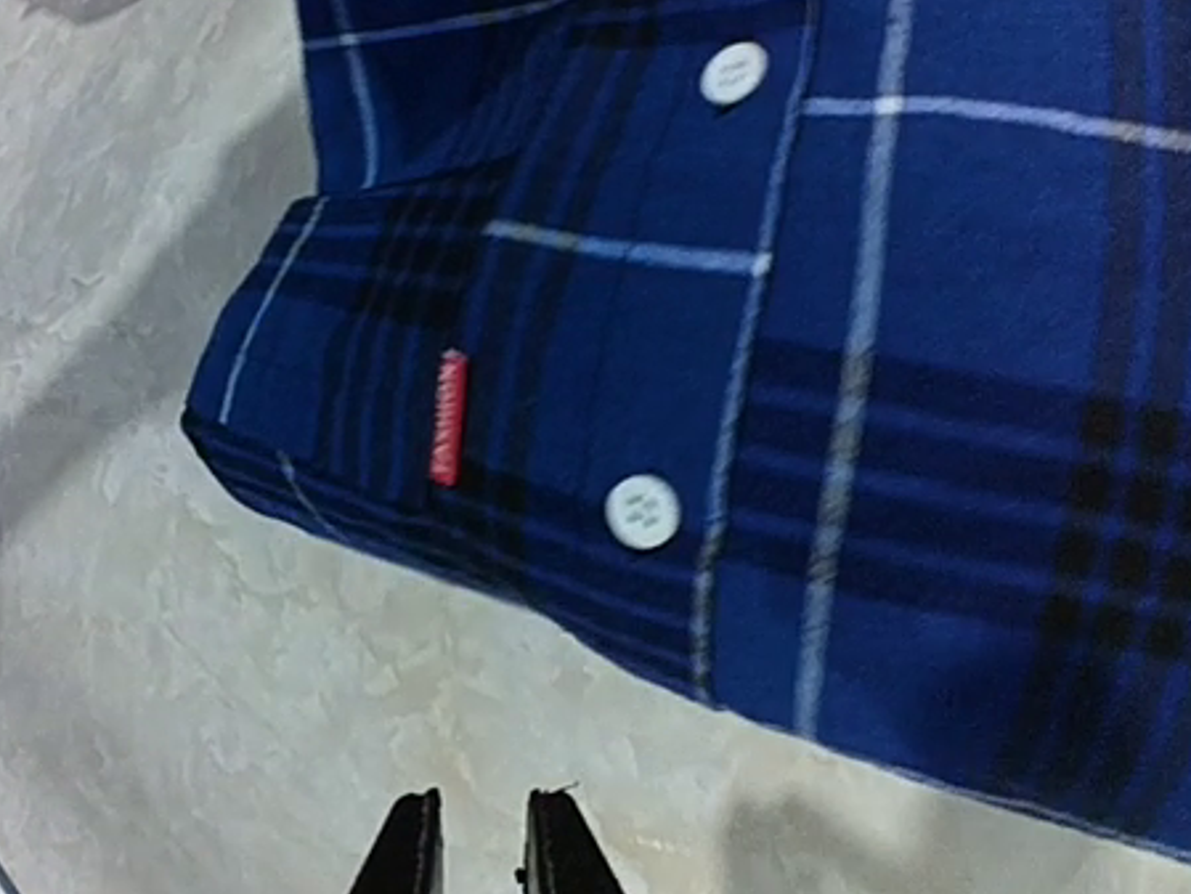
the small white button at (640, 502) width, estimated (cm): 1.3
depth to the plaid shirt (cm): 12.5
